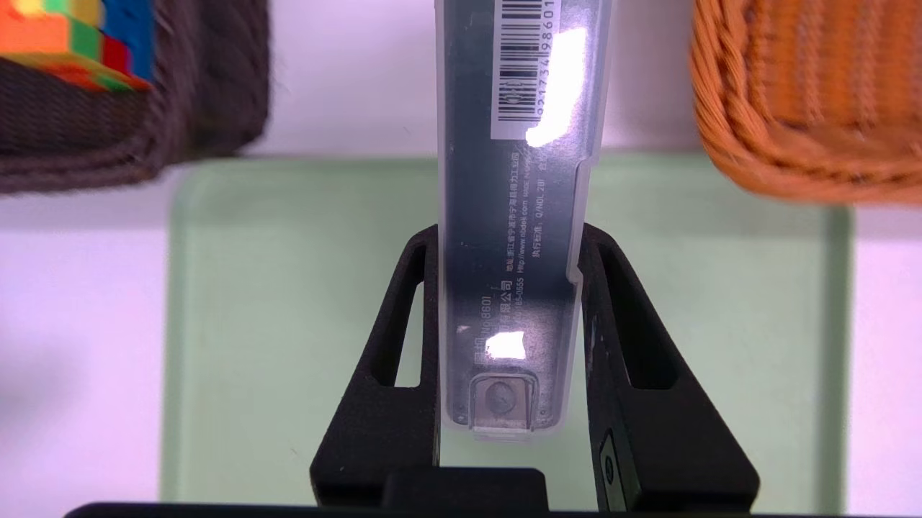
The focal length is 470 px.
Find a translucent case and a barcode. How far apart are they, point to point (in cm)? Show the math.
Translucent case: pixel (523, 47), depth ≈ 8.8 cm
Barcode: pixel (516, 88), depth ≈ 9.0 cm
Offset across the image ≈ 0.7 cm
Depth offset = 9.0 - 8.8 = 0.2 cm
Total distance = √(offset across the image² + depth offset²) = √(0.7² + 0.2²) = 0.7 cm
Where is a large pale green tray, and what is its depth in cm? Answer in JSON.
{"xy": [292, 229], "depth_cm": 29.5}
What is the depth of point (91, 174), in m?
0.210
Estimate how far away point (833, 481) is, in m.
0.221
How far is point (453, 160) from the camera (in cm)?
9.7
